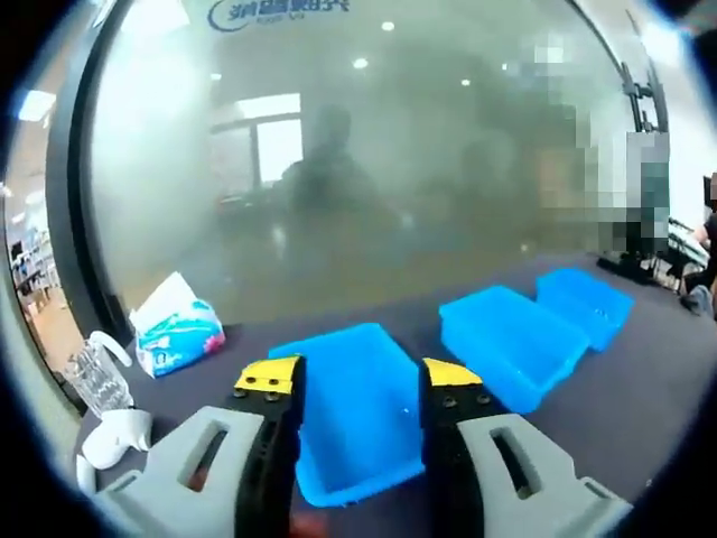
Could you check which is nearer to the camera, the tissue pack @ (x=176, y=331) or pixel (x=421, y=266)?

The tissue pack @ (x=176, y=331)

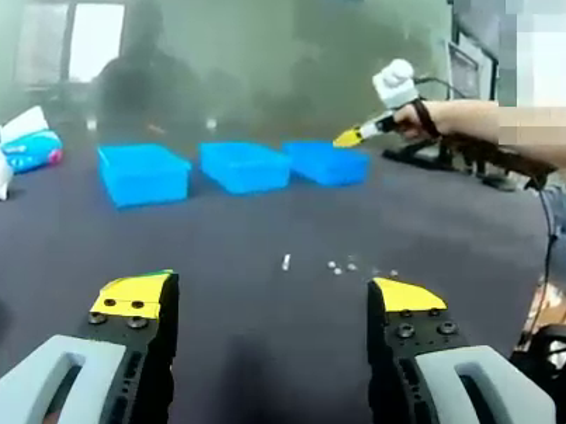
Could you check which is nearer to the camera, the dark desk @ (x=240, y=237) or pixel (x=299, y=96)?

The dark desk @ (x=240, y=237)

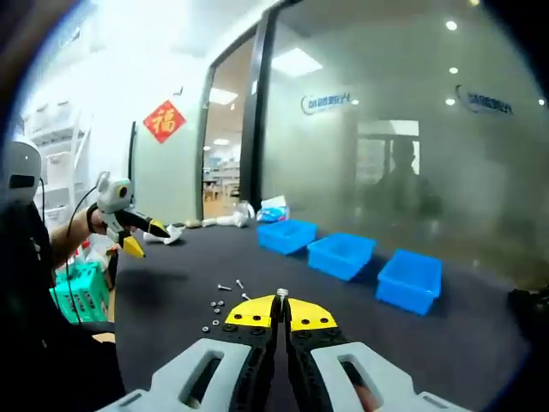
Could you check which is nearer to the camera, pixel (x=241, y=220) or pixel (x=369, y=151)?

Pixel (x=369, y=151)

